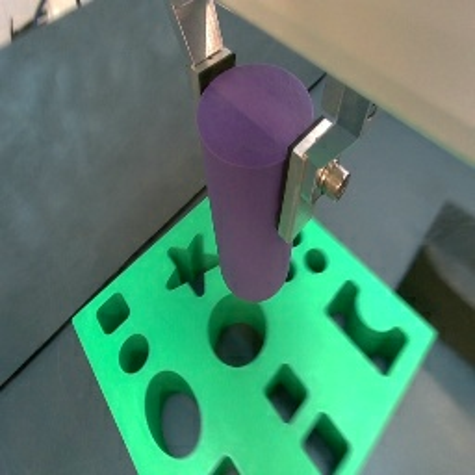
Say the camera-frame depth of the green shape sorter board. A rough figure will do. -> 227 millimetres
